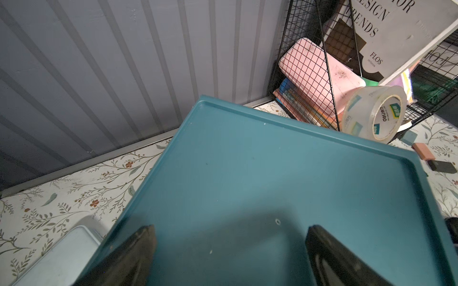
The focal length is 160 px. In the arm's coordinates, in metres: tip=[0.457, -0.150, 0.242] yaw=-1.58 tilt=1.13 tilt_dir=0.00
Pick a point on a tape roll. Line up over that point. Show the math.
Tape roll: at (374, 112)
Where the gripper would land: (228, 234)
Offset right in the picture ~ 0.255 m
Offset up in the picture ~ 0.192 m
Picture right, in the arm's axes = (cos(yaw), sin(yaw)) = (cos(-1.58), sin(-1.58)) = (-0.009, -1.000)
Picture up, in the arm's axes = (-sin(yaw), cos(yaw)) = (1.000, -0.009)
Move = offset right * picture right + offset up * picture up = 0.255 * (-0.009, -1.000) + 0.192 * (1.000, -0.009) = (0.190, -0.257) m
Target = tip + move = (0.457, -0.150) + (0.190, -0.257) = (0.647, -0.407) m
Distance to move = sqrt(0.190**2 + (-0.257)**2) = 0.320 m
Lined up to begin with (within 0.02 m)? 0.320 >= 0.02, so no
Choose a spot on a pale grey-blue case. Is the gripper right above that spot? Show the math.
Pale grey-blue case: at (62, 255)
Where the gripper would land: (228, 234)
Offset right in the picture ~ -0.267 m
Offset up in the picture ~ 0.006 m (measured in the arm's xy plane; from this camera angle, the point appears below the landing spot)
Picture right, in the arm's axes = (cos(yaw), sin(yaw)) = (cos(-1.58), sin(-1.58)) = (-0.009, -1.000)
Picture up, in the arm's axes = (-sin(yaw), cos(yaw)) = (1.000, -0.009)
Move = offset right * picture right + offset up * picture up = -0.267 * (-0.009, -1.000) + 0.006 * (1.000, -0.009) = (0.008, 0.267) m
Target = tip + move = (0.457, -0.150) + (0.008, 0.267) = (0.465, 0.117) m
Distance to move = sqrt(0.008**2 + 0.267**2) = 0.267 m
Lined up (within 0.02 m)? 0.267 >= 0.02, so no
